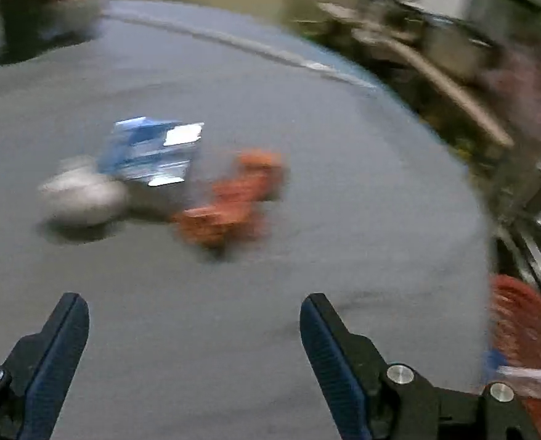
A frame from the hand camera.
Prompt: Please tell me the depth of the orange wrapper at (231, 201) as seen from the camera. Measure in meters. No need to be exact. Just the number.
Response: 0.28

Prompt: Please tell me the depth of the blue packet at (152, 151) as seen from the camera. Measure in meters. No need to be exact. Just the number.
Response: 0.27

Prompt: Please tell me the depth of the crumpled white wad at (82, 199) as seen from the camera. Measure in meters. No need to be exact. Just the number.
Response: 0.23

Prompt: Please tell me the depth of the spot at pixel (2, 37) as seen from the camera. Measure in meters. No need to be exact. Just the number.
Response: 0.37

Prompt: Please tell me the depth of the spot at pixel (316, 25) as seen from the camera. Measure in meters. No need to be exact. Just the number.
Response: 1.55

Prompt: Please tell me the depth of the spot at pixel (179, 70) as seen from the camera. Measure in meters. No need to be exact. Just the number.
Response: 0.45

